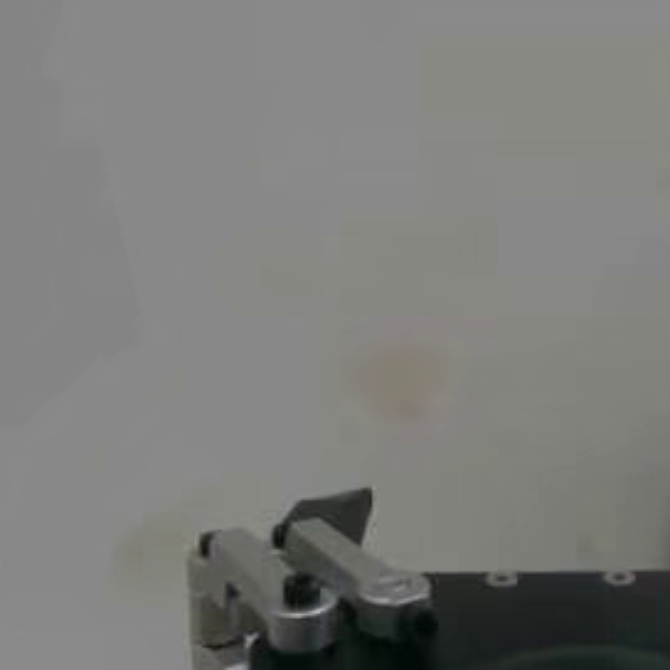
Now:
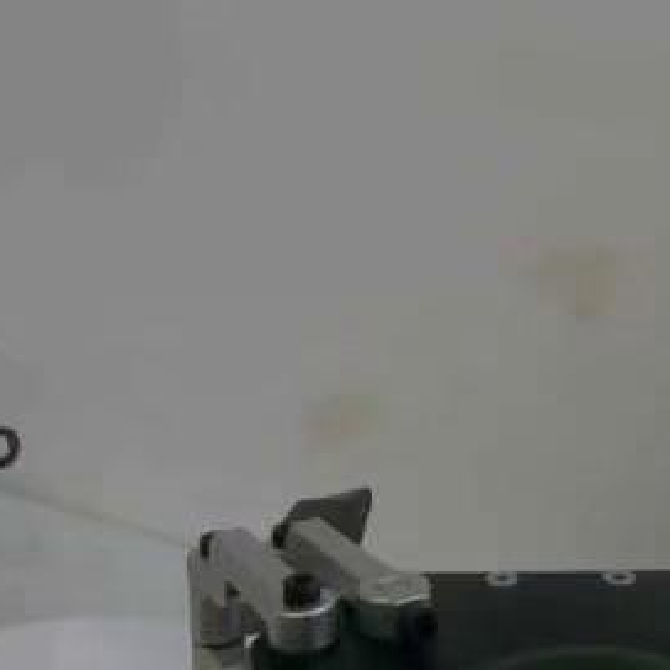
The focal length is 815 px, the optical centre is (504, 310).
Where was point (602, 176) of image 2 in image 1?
[407, 268]
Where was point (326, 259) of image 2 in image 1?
[120, 383]
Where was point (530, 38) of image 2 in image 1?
[320, 139]
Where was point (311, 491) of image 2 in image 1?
[123, 630]
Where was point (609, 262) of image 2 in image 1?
[423, 354]
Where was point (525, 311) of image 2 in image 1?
[340, 413]
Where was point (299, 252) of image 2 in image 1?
[90, 379]
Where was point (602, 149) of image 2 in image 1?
[404, 241]
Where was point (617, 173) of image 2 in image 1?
[422, 264]
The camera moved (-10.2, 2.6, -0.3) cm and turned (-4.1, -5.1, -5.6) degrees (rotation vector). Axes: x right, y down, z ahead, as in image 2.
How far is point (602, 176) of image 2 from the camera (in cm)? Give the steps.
Same point in image 1: (407, 268)
Lens distortion: small
Corrected for the turn = (407, 268) rotated by (4.1, 5.1, 5.6) degrees = (487, 204)
Disparity in x = 487 - 602 = -115 px
Pixels from centre = 487 - 504 = -17 px
Depth = (focal length × move right - pixels from centre × move ahead) / disparity = (815 × (-10.2) - (-17) × (-0.3)) / (-115) = (-8313 - 5.1) / (-115) = -8318.1 / (-115) = 72.3 cm
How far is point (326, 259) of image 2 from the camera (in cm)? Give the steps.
Same point in image 1: (120, 383)
Lens distortion: small
Corrected for the turn = (120, 383) rotated by (4.1, 5.1, 5.6) degrees = (204, 290)
Disparity in x = 204 - 326 = -122 px
Pixels from centre = 204 - 504 = -300 px
Depth = (focal length × move right - pixels from centre × move ahead) / disparity = (815 × (-10.2) - (-300) × (-0.3)) / (-122) = (-8313 - 90) / (-122) = -8403 / (-122) = 68.9 cm
